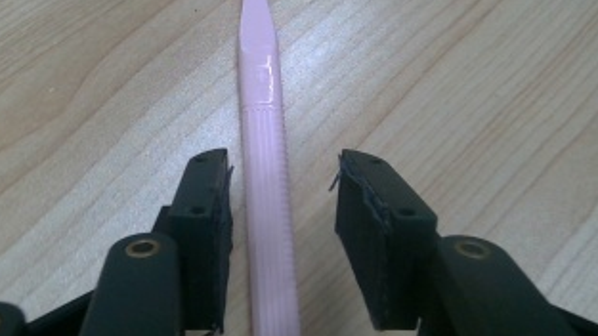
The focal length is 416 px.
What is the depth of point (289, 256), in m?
0.121
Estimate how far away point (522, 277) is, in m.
0.066
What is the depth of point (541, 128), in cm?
13.7
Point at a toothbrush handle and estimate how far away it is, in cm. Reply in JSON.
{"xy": [270, 249], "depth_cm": 12.1}
